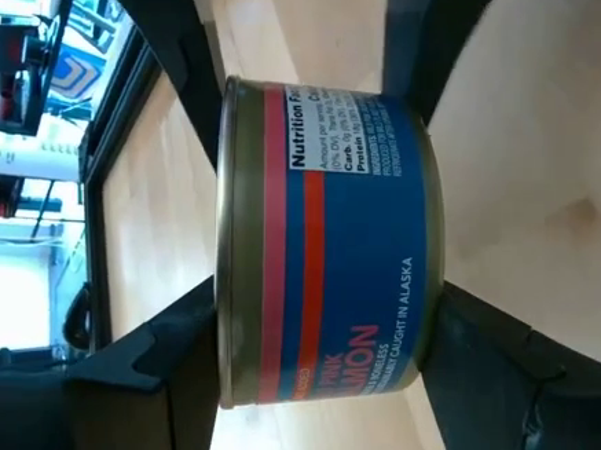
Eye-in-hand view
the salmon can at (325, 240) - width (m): 0.043
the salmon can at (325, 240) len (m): 0.065
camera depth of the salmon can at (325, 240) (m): 0.079
